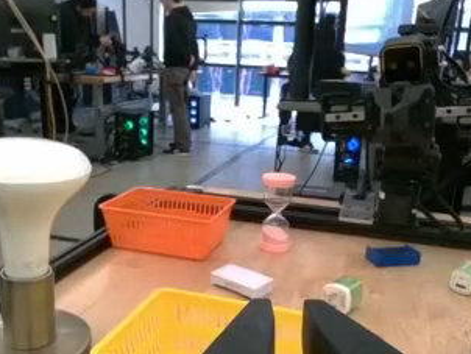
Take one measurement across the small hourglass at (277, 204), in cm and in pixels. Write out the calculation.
Actual size ≈ 10.4 cm
Opposite edges: (275, 252), (279, 172)
Size in the image = √((279 − 275)² + (252 − 172)²) = 80 px
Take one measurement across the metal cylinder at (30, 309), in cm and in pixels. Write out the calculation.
Actual size ≈ 3.8 cm
Opposite edges: (0, 309), (53, 309)
Size in the image = 53 − 0 = 53 px
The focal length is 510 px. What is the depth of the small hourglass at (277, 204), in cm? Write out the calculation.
Distance = focal length × actual size / size in the image = 510 × 10.4 / 80 = 66.3 cm
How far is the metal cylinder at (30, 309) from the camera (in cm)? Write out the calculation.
Distance = focal length × actual size / size in the image = 510 × 3.8 / 53 = 36.6 cm
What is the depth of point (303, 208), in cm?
81.1
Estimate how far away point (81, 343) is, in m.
0.41
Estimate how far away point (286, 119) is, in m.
1.25
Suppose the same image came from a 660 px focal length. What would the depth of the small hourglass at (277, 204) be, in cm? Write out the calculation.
Distance = focal length × actual size / size in the image = 660 × 10.4 / 80 = 85.8 cm
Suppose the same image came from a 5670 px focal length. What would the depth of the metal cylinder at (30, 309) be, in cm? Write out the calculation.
Distance = focal length × actual size / size in the image = 5670 × 3.8 / 53 = 406.5 cm
